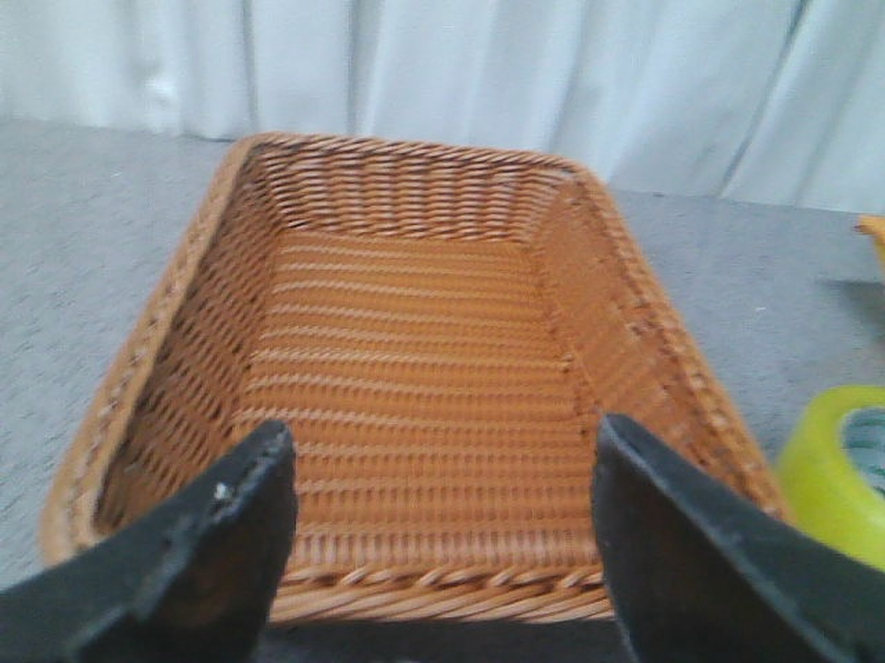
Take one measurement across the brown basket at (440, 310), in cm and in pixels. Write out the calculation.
Actual size ≈ 24.4 cm
Opposite edges: (114, 365), (732, 408)
Apparent size = √((732 − 114)² + (408 − 365)²) = 619 px
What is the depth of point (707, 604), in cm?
7.4
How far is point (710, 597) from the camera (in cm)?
7.3
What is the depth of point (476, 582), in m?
0.202
